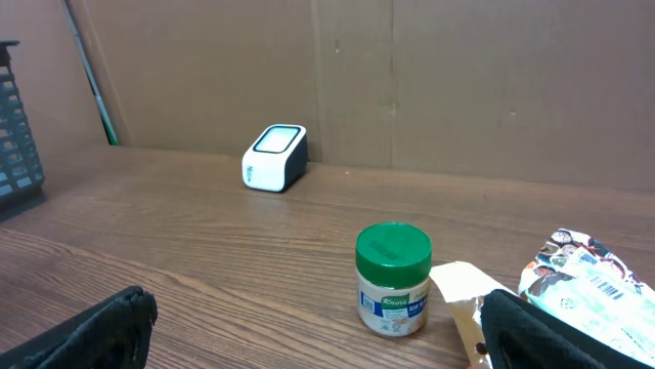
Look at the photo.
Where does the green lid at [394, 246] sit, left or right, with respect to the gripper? right
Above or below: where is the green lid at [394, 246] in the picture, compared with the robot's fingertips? above
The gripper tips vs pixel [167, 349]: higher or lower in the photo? higher
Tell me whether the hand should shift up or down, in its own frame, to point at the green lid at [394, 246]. down
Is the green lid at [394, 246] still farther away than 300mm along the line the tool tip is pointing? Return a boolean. false
